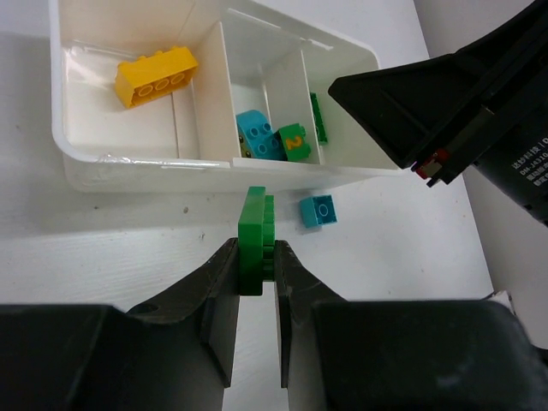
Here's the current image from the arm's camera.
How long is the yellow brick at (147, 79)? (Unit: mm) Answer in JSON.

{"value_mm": 70}

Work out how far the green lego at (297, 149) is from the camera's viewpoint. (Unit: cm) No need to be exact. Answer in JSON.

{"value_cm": 31}

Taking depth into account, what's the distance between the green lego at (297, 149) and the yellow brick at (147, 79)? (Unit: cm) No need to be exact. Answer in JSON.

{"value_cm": 14}

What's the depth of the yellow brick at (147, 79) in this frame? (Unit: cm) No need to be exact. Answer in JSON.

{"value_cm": 26}

